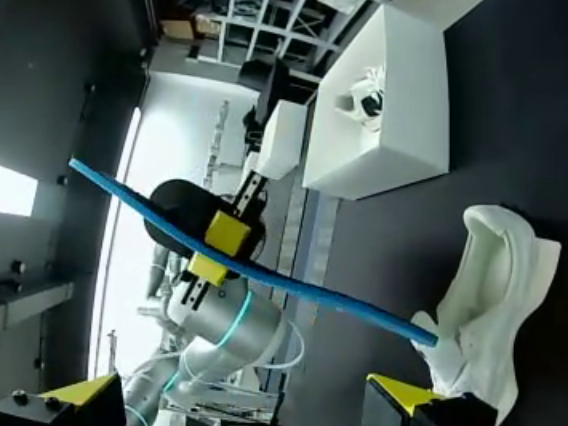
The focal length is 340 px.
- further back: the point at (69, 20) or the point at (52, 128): The point at (52, 128)
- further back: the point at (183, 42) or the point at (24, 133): The point at (183, 42)
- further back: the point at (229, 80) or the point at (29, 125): The point at (229, 80)
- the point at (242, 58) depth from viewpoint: 472 cm
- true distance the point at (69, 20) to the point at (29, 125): 141 cm
